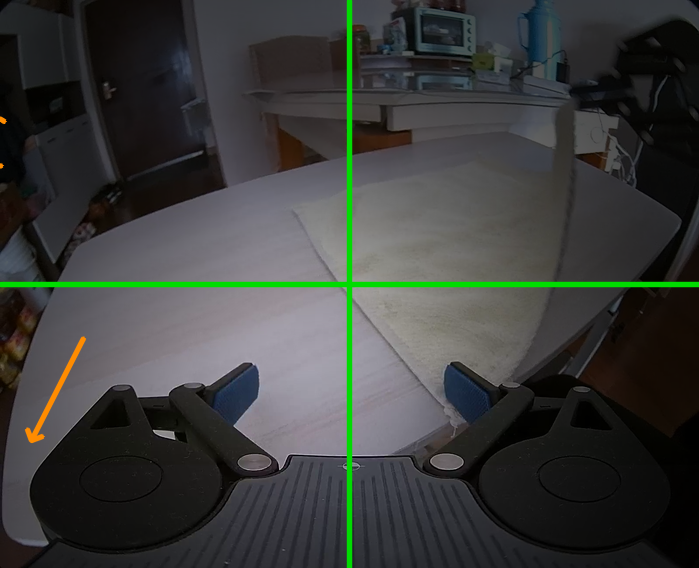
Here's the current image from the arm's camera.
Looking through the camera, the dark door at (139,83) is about 86 inches away.
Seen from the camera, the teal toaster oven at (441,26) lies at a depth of 55 inches.
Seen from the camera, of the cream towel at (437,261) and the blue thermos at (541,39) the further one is the blue thermos.
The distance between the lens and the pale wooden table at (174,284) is 10 inches.
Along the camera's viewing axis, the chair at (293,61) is 54 inches out.
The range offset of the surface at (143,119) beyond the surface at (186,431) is 92 inches.
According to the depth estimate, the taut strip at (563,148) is 8 inches from the camera.
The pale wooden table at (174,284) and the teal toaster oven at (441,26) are 80 inches apart.
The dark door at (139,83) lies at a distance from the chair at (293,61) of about 82 inches.
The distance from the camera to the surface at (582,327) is 7 inches.
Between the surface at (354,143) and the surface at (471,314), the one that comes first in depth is the surface at (471,314).
